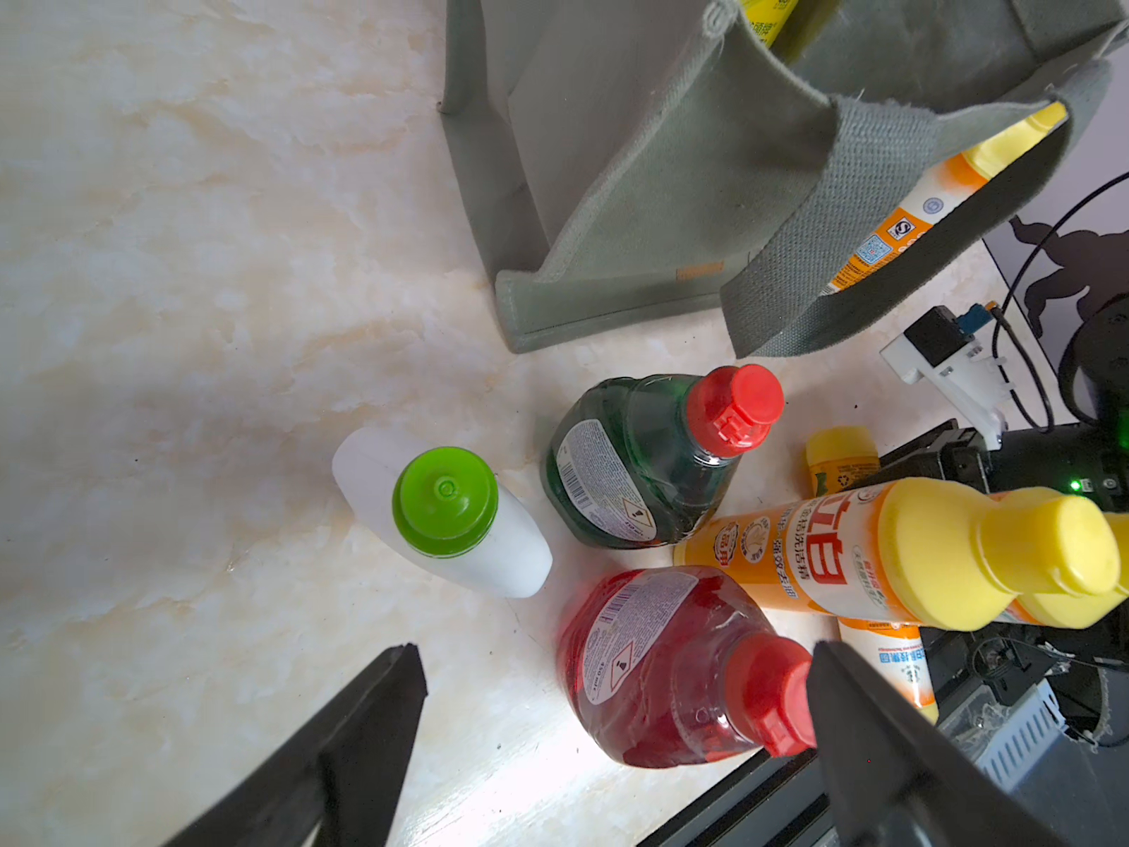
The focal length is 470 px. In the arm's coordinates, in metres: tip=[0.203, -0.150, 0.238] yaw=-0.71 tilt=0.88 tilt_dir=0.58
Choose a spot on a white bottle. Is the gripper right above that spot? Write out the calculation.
White bottle: pixel (430, 498)
Spot straight below the gripper: (497, 622)
Offset right in the image ≈ -0.041 m
Offset up in the image ≈ 0.036 m
Image right, in the arm's axes = (cos(yaw), sin(yaw)) = (cos(-0.71), sin(-0.71)) = (0.758, -0.652)
Image up, in the arm's axes = (-sin(yaw), cos(yaw)) = (0.652, 0.758)
Move = offset right × image right + offset up × image up = -0.041 × (0.758, -0.652) + 0.036 × (0.652, 0.758) = (-0.008, 0.054) m
New position = tip + move = (0.203, -0.150) + (-0.008, 0.054) = (0.195, -0.096) m
Distance to move = √((-0.008)² + 0.054²) = 0.055 m
Lined up (within 0.02 m)? 0.055 ≥ 0.02, so no
